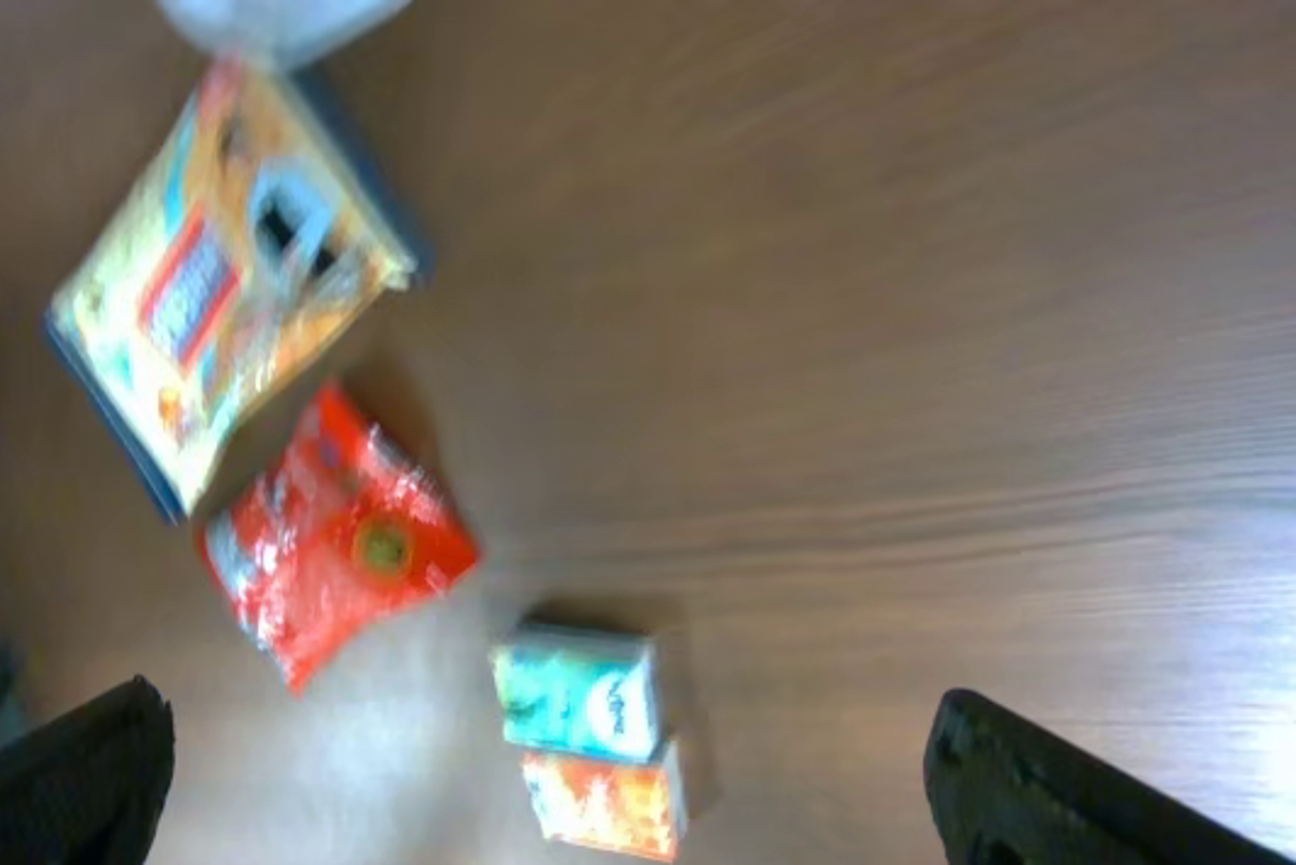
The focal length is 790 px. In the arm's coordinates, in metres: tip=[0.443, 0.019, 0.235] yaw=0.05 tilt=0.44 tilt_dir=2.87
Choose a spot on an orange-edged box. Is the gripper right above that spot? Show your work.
Orange-edged box: at (610, 805)
Going straight down, the gripper lands at: (806, 364)
Gap right in the image ≈ -0.067 m
Gap up in the image ≈ -0.216 m
Image right, in the arm's axes = (cos(yaw), sin(yaw)) = (cos(0.05), sin(0.05)) = (0.999, 0.050)
Image up, in the arm's axes = (-sin(yaw), cos(yaw)) = (-0.050, 0.999)
Move = gap right · image right + gap up · image up = -0.067 · (0.999, 0.050) + (-0.216) · (-0.050, 0.999) = (-0.056, -0.219) m
Target = tip + move = (0.443, 0.019) + (-0.056, -0.219) = (0.387, -0.200) m
Distance to move = √((-0.056)² + (-0.219)²) = 0.226 m
Lined up (within 0.02 m)? 0.226 ≥ 0.02, so no
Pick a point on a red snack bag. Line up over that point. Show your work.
Red snack bag: at (339, 544)
Going straight down, the gripper lands at: (806, 364)
Gap right in the image ≈ -0.211 m
Gap up in the image ≈ -0.105 m
Image right, in the arm's axes = (cos(yaw), sin(yaw)) = (cos(0.05), sin(0.05)) = (0.999, 0.050)
Image up, in the arm's axes = (-sin(yaw), cos(yaw)) = (-0.050, 0.999)
Move = gap right · image right + gap up · image up = -0.211 · (0.999, 0.050) + (-0.105) · (-0.050, 0.999) = (-0.206, -0.115) m
Target = tip + move = (0.443, 0.019) + (-0.206, -0.115) = (0.237, -0.096) m
Distance to move = √((-0.206)² + (-0.115)²) = 0.236 m
Lined up before the move (within 0.02 m)? 0.236 ≥ 0.02, so no
